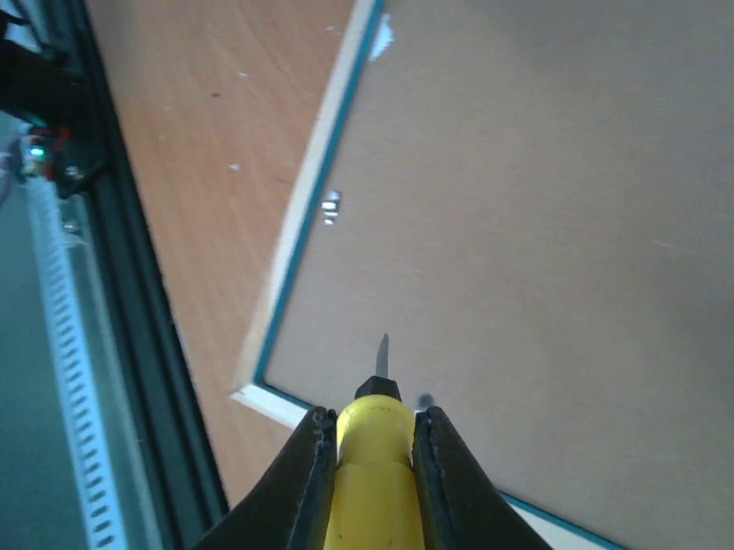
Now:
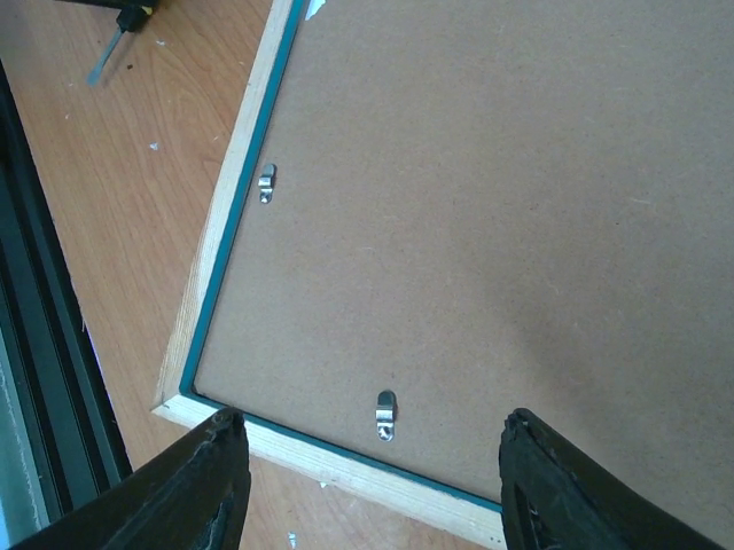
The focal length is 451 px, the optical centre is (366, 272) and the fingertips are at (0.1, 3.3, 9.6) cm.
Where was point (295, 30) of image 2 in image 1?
[360, 70]
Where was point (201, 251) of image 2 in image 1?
[273, 263]
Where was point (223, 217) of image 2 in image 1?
[292, 234]
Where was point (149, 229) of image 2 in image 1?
[229, 240]
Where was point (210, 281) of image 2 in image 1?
[281, 290]
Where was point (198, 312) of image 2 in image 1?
[271, 316]
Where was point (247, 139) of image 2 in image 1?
[315, 166]
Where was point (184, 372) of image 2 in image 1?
[257, 366]
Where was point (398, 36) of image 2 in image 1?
[451, 79]
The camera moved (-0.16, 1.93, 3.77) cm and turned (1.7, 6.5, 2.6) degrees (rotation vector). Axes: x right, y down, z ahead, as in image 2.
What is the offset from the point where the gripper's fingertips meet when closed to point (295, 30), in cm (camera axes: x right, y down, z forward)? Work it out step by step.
Match in image 1: (360, 70)
Lens distortion: small
With the camera's turn undone = (360, 70) rotated by (-1.7, -6.5, -2.6) degrees = (300, 86)
Parallax in y = 86 - 30 = 56 px
Pixels from centre = 86 - 272 = -186 px
Depth = (focal length * move down - pixels from centre * move ahead) / parallax = (451 * 1.93 - (-186) * 3.77) / 56 = (870.43 - (-701.22)) / 56 = 1571.65 / 56 = 28.1 cm
Right of the camera: about -4.5 cm
Down from the camera: about -15.4 cm
Offset = (right, down, depth) - fingertips = (-4.5, -15.4, 28.1) - (0.1, 3.3, 9.6) = (-4.6, -18.7, 18.5) cm
Between the fingers? no
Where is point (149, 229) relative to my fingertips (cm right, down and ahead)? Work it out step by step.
Match in image 1: (229, 240)
Lens distortion: small
With the camera's turn undone = (229, 240) rotated by (-1.7, -6.5, -2.6) degrees = (170, 260)
Parallax in y = 260 - 229 = 31 px
Pixels from centre = 260 - 272 = -12 px
Depth = (focal length * move down - pixels from centre * move ahead) / parallax = (451 * 1.93 - (-12) * 3.77) / 31 = (870.43 - (-45.24)) / 31 = 915.67 / 31 = 29.5 cm
Right of the camera = (x - centre x) * depth / focal length = (149 - 366) * 29.5 / 451 = -14.2 cm
Down from the camera = (y - centre y) * depth / focal length = (229 - 272) * 29.5 / 451 = -2.8 cm
Offset = (right, down, depth) - fingertips = (-14.2, -2.8, 29.5) - (0.1, 3.3, 9.6) = (-14.3, -6.1, 19.9) cm
Between the fingers? no
